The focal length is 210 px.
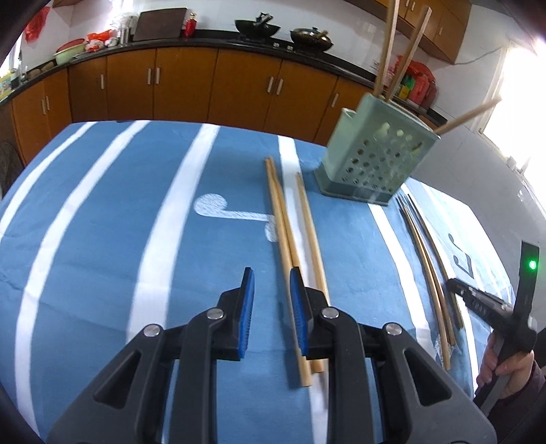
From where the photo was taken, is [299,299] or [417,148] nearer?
[299,299]

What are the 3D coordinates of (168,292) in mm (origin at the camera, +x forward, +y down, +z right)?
(141, 54, -80)

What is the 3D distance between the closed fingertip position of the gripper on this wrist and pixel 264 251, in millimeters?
61

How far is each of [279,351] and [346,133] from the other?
233 millimetres

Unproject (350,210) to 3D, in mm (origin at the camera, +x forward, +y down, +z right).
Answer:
(269, -17, 106)

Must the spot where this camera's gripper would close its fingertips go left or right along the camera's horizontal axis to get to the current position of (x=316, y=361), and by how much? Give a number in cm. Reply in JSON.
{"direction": "right", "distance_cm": 3.3}

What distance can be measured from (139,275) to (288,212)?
0.16 meters

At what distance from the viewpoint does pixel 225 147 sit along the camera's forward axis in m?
0.29

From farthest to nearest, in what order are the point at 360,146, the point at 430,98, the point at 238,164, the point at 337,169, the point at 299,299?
1. the point at 430,98
2. the point at 238,164
3. the point at 337,169
4. the point at 360,146
5. the point at 299,299

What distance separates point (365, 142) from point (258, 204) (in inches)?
5.74

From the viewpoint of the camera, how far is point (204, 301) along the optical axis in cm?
14.6

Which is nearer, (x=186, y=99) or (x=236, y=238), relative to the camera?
(x=236, y=238)

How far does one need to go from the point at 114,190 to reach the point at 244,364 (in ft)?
0.71

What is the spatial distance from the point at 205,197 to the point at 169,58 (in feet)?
4.08

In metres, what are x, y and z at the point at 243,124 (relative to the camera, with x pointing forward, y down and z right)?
(1.286, -0.660, -0.195)

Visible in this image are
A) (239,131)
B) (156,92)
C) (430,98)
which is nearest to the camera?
(239,131)

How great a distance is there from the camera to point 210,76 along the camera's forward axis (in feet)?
3.24

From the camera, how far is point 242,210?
0.710 feet

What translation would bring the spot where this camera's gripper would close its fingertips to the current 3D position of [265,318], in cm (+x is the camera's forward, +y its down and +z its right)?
(1.9, 3.8, -0.5)

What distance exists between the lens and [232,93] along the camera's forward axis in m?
1.10

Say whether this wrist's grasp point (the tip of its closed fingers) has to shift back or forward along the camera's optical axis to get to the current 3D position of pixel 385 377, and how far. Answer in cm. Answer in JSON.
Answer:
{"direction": "back", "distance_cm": 7.9}

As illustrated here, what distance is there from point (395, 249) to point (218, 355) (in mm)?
254

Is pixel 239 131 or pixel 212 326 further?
pixel 239 131

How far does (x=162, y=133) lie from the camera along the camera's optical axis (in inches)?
10.92

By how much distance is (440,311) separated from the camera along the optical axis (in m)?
0.18

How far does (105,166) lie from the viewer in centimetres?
20.5

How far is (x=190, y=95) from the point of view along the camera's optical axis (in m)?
1.06
